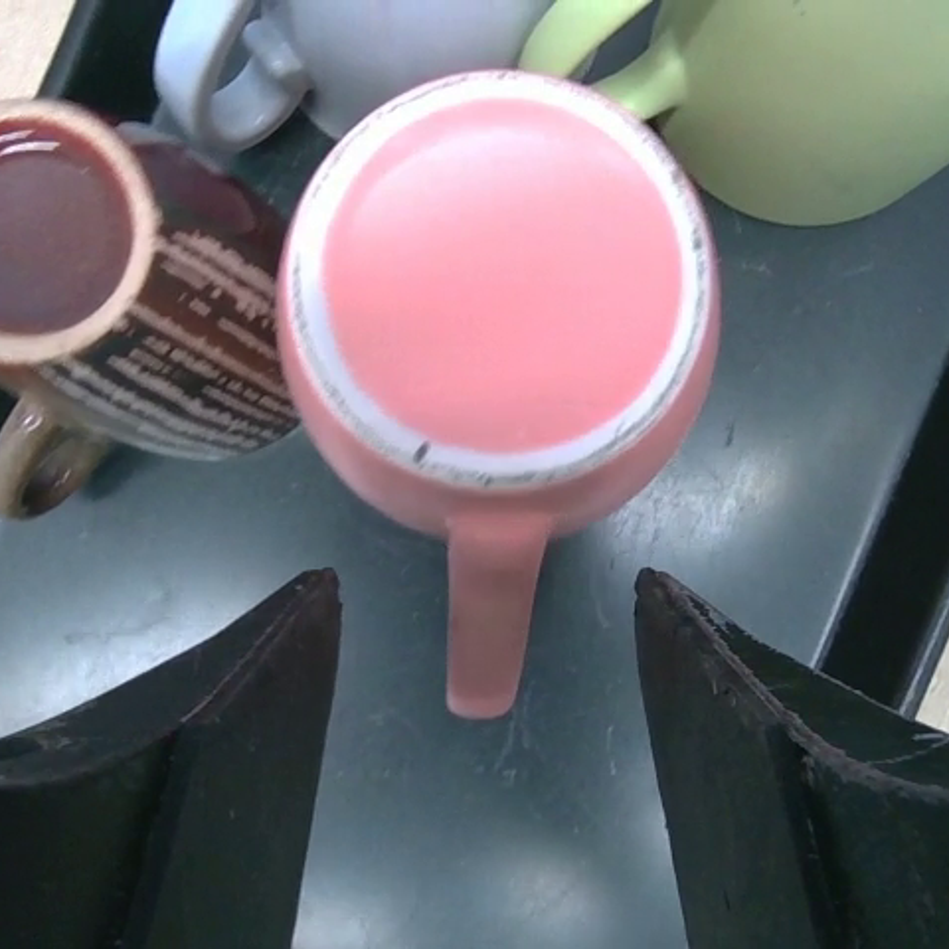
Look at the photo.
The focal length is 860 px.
Ignoring left-right and up-down, how far ahead of the fingers along the approach axis is the brown lettered mug at (103, 297)?
Answer: Something like 3.1cm.
What side-to-side motion aligns the claw with the grey mug at (372, 40)?
Answer: Probably 2.3cm to the left.
How deep is the tray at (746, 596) relative to the fingertips, in the gripper's pointing direction?
Answer: Approximately 4.7cm.
Should the end effector go left or right so it's aligned with the brown lettered mug at (103, 297)?
Answer: Left, no doubt.
On which side, left or right, of the fingers is the tray?
Answer: I'm going with right.
Could you tell me how far to the left or right the light green mug at (864, 82) is from the fingers?
Answer: Approximately 7.1cm to the right.
How far forward until the jaws are level with the pink mug at (499, 277)?
Answer: About 1.7cm along the axis.
